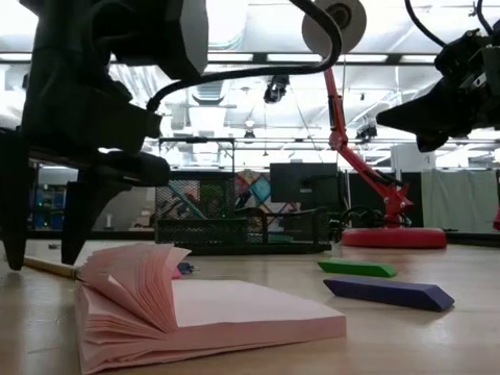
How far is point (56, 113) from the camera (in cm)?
21.4
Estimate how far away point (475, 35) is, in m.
0.374
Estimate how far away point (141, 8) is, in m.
0.222
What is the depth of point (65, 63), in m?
0.234
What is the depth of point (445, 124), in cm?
38.2
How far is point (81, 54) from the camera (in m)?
0.245
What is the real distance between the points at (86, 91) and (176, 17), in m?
0.077
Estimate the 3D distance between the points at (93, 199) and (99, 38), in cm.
12.2
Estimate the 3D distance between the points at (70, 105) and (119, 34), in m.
0.069
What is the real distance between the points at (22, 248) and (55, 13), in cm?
16.8
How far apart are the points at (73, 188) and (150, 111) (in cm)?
11.1
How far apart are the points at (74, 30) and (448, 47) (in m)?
0.421
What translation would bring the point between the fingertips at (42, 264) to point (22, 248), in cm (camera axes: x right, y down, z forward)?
-0.6, -1.4, -1.7
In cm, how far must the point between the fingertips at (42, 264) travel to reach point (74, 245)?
2.5
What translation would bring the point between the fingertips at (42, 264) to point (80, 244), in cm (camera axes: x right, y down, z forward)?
2.4, -1.2, 1.3
